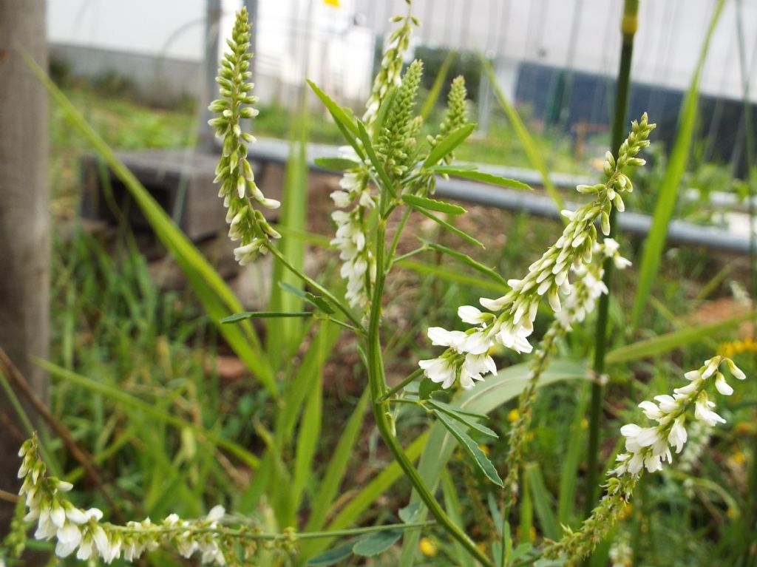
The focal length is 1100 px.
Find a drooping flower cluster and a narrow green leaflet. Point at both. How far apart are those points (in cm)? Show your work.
Drooping flower cluster: at (360, 185), depth ≈ 24.0 cm
Narrow green leaflet: at (479, 177), depth ≈ 23.2 cm
Difference in the image plane ≈ 2.5 cm
Depth difference = 24.0 - 23.2 = 0.8 cm
Total distance = sqrt(difference in the image plane^2 + depth difference^2) = sqrt(2.5^2 + 0.8^2) = 2.6 cm
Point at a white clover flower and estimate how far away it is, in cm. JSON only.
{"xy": [565, 259], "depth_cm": 20.0}
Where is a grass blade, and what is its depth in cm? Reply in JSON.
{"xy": [175, 244], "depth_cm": 40.4}
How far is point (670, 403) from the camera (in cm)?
21.1
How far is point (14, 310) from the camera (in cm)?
46.0
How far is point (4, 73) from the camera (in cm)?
42.8
